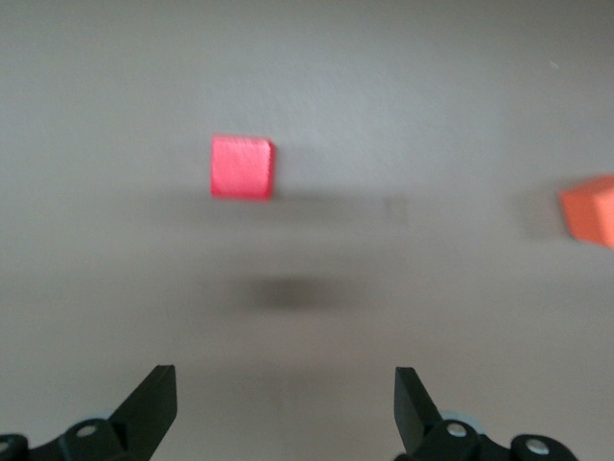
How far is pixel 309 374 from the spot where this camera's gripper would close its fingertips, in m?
0.253

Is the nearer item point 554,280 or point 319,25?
point 319,25

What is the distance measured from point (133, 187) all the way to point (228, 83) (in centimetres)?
13.5

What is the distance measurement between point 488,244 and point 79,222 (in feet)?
1.342

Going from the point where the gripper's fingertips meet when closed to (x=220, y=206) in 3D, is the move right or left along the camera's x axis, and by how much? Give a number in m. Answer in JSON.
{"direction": "left", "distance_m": 0.077}

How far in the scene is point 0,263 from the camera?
37.0cm

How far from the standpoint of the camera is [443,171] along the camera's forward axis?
35.9cm

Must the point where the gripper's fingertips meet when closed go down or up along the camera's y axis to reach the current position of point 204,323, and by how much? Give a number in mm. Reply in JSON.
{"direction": "down", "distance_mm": 30}

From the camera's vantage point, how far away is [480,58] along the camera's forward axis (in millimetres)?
340

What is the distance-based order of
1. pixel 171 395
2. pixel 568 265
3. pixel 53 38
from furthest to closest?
1. pixel 568 265
2. pixel 53 38
3. pixel 171 395

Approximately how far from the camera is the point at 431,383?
40.6cm

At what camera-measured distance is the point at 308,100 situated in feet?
1.130

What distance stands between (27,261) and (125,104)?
18.8cm

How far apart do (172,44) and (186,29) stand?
19 millimetres

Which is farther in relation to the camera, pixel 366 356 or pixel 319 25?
pixel 366 356

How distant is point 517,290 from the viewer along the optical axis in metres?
0.386

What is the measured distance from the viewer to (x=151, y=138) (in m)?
0.348

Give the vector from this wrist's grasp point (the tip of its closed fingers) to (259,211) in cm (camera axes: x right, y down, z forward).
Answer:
(-3.9, -8.5, 20.0)

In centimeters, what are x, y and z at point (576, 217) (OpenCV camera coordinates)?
(25.4, -1.6, 35.2)

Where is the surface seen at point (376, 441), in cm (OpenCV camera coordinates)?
(7.6, 23.5, 42.0)

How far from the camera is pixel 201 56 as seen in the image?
13.19 inches

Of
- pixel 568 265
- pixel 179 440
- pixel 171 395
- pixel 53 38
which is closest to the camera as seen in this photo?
pixel 171 395

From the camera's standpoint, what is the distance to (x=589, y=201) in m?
0.332

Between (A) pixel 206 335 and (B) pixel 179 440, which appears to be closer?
(A) pixel 206 335

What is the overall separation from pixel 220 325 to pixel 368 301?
157 millimetres

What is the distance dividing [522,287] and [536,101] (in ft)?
0.607

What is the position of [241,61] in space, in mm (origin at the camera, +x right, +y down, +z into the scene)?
(-63, -157, 337)
